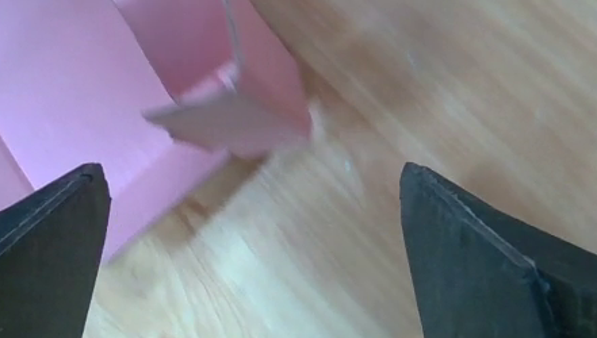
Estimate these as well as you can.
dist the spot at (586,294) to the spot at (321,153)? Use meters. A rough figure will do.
0.13 meters.
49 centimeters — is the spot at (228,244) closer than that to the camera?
Yes.
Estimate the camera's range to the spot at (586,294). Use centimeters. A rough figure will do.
7 centimeters.
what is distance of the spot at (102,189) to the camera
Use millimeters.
142 millimeters.
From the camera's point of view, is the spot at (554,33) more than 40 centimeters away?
No.
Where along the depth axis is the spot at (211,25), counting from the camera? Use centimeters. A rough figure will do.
13 centimeters.
